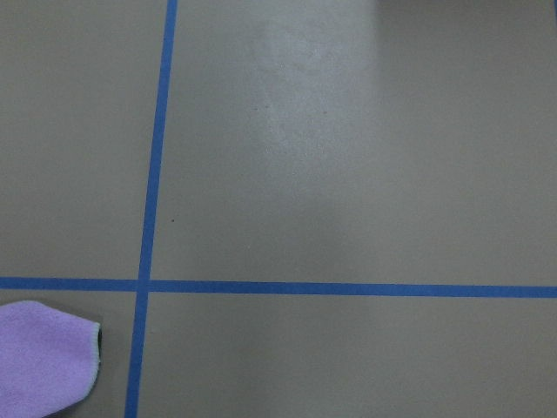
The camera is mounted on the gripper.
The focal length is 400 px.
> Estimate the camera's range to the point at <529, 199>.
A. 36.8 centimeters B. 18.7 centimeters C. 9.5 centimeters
A
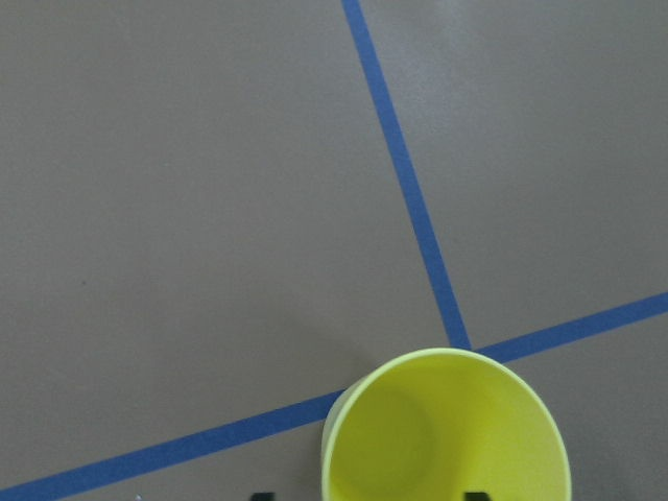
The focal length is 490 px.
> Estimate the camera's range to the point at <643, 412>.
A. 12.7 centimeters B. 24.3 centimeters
B
